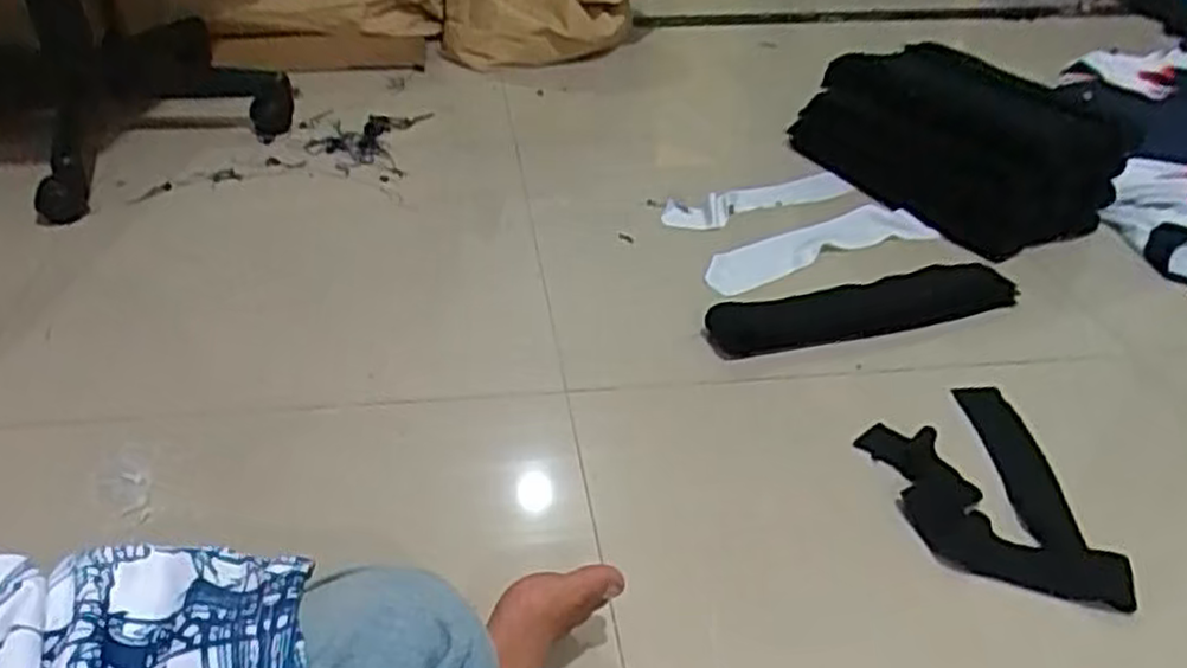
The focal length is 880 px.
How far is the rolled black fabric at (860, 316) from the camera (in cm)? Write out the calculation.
Edge pixels: (706, 335), (1012, 282)
True size ≈ 33.4 cm
Apparent size = √((1012 − 706)² + (335 − 282)²) = 311 px
Distance from the camera = focal length × true size / apparent size = 880 × 33.4 / 311 = 94.5 cm
